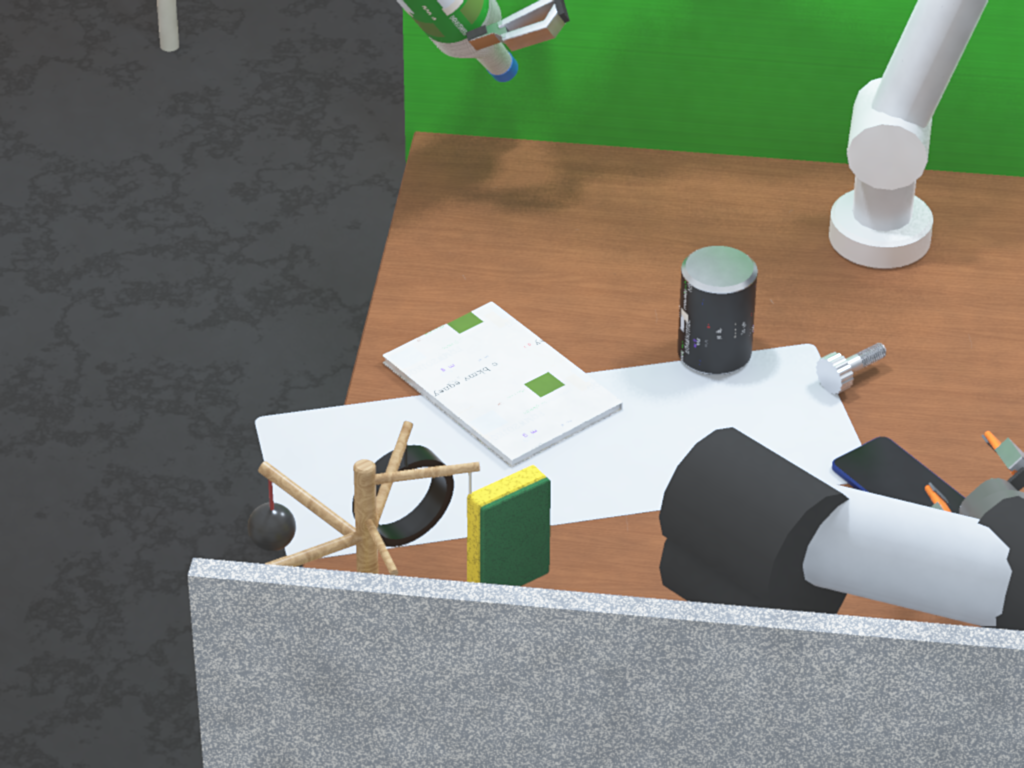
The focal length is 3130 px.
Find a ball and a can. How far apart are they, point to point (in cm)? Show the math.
Ball: pixel (271, 527), depth ≈ 271.9 cm
Can: pixel (717, 310), depth ≈ 302.8 cm
Offset across the image ≈ 45.3 cm
Depth offset = 302.8 - 271.9 = 30.9 cm
Total distance = √(offset across the image² + depth offset²) = √(45.3² + 30.9²) = 54.8 cm
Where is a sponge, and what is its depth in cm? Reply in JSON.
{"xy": [509, 529], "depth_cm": 264.4}
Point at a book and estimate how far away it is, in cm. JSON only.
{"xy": [502, 383], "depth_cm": 305.8}
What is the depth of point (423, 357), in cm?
308.8
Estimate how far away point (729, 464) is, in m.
2.544
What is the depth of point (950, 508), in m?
2.921
